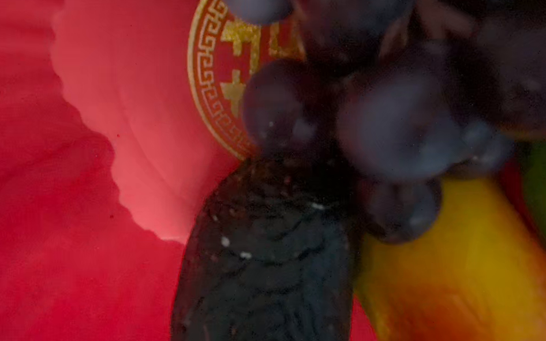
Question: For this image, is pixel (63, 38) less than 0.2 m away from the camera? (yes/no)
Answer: yes

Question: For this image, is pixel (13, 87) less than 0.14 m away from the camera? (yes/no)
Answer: yes

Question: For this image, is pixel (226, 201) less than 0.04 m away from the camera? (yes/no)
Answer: no

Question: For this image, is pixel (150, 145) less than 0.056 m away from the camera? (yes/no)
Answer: no

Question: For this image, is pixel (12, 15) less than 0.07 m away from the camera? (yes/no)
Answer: no

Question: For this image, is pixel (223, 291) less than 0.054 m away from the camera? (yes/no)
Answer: no

